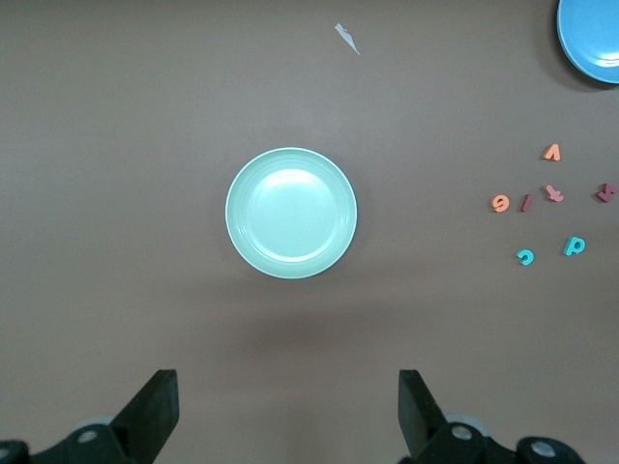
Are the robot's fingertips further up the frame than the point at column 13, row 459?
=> yes
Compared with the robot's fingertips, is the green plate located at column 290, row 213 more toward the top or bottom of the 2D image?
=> top
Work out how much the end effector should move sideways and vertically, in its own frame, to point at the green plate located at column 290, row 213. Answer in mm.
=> 24 millimetres to the left; 61 millimetres up
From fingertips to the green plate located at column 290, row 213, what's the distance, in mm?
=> 428 millimetres
